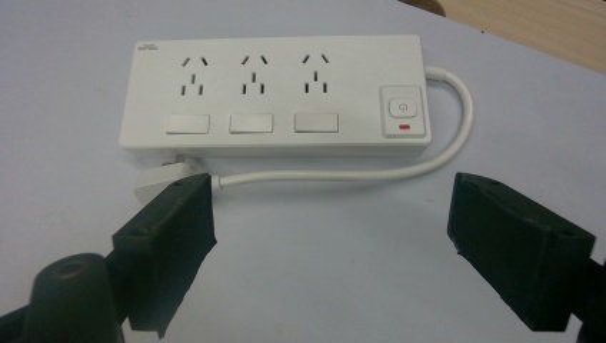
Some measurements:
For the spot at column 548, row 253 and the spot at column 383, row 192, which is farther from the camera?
The spot at column 383, row 192

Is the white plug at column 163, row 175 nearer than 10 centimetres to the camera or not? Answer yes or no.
No

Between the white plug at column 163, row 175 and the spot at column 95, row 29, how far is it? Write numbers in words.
Seventeen centimetres

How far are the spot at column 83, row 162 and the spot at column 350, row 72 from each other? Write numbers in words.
Twenty-one centimetres

